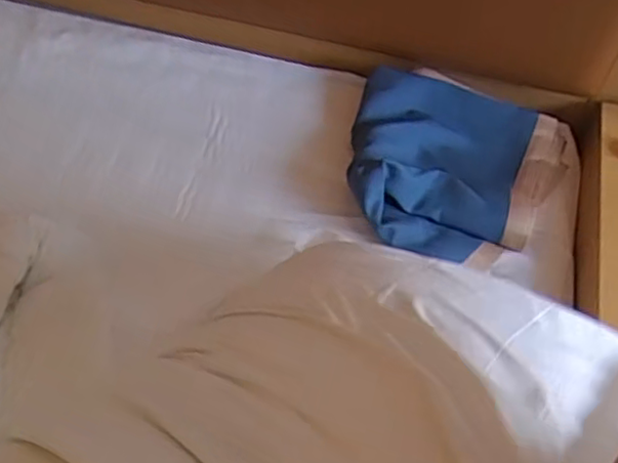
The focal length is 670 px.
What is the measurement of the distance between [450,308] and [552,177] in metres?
0.501

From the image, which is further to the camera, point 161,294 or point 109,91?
point 109,91

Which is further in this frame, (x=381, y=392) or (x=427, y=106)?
(x=427, y=106)

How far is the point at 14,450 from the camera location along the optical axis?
0.416 metres

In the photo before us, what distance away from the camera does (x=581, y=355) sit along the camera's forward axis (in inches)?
25.74

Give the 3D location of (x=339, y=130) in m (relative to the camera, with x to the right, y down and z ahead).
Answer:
(0.050, -0.165, 1.102)

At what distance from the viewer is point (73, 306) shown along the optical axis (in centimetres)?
87.1

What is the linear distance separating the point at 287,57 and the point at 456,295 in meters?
0.647

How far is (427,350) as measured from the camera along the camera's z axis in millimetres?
532

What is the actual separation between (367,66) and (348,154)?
0.512 ft

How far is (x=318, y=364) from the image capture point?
19.38 inches

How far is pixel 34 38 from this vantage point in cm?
113.7

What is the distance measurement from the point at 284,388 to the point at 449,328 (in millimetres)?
169

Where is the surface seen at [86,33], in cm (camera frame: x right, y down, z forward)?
(-37.9, -33.8, 113.2)

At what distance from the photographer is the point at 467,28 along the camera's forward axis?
0.976 metres

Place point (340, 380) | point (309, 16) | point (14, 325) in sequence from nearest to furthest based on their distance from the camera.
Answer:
1. point (340, 380)
2. point (14, 325)
3. point (309, 16)

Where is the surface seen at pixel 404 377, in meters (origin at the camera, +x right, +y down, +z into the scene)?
(0.070, 0.107, 0.499)

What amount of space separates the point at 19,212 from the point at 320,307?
1.636ft

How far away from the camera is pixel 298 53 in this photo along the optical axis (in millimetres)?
1129

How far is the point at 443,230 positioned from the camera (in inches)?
38.27

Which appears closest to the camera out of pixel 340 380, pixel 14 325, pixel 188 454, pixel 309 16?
pixel 188 454

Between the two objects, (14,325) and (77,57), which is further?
(77,57)

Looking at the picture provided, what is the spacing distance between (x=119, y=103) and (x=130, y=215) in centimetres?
28.8
